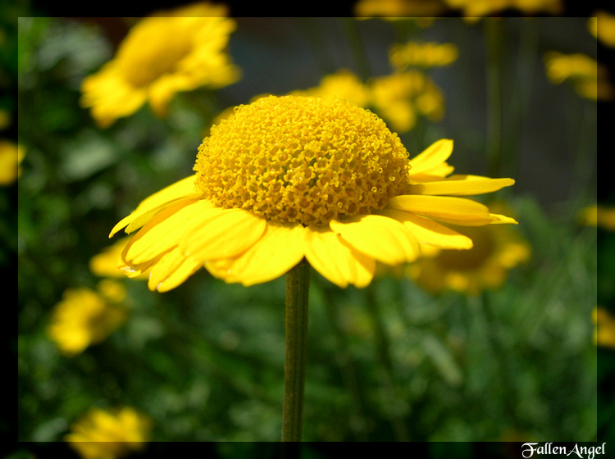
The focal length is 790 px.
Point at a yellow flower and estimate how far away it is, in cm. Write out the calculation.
Position in the image: (303, 197)
Opposite edges: (113, 230), (513, 181)
Span in pixels = √((513 - 113)² + (230 - 181)²) = 403 px
True span ≈ 3.2 cm
Distance from the camera = focal length × true span / span in pixels = 790 × 3.2 / 403 = 6.3 cm
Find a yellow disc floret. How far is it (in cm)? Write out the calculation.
Position in the image: (301, 160)
Opposite edges: (198, 160), (407, 161)
Span in pixels = √((407 - 198)² + (161 - 160)²) = 209 px
True span ≈ 1.7 cm
Distance from the camera = focal length × true span / span in pixels = 790 × 1.7 / 209 = 6.4 cm
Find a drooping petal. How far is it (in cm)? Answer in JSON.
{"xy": [461, 186], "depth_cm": 6.5}
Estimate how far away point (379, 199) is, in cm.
6.4
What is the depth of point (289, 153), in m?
0.063
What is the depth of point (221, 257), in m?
0.057
